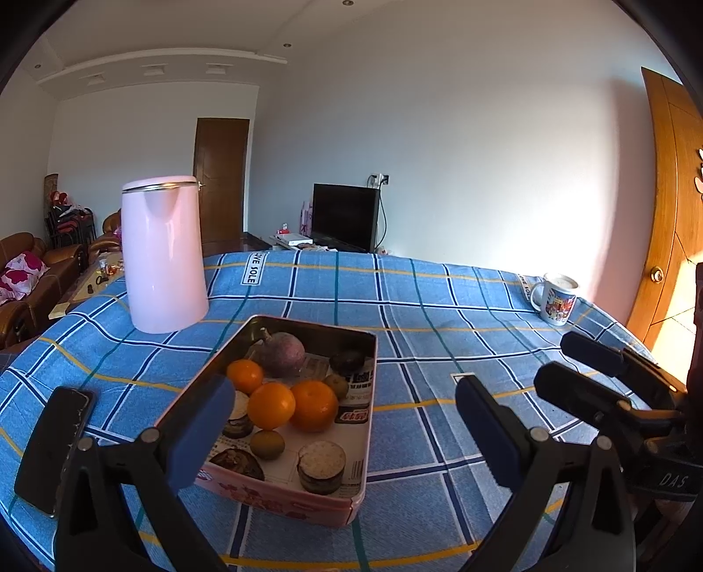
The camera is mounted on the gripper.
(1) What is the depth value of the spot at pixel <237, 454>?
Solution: 6.2 in.
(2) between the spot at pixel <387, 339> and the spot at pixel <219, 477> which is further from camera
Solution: The spot at pixel <387, 339>.
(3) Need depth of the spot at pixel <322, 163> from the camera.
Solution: 90.5 in.
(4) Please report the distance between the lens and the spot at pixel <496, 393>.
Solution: 10.8 in.
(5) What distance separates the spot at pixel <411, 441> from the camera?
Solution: 8.3 in.
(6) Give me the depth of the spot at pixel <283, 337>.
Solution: 10.6 in.
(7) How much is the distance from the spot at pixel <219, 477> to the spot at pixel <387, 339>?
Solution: 11.3 in.
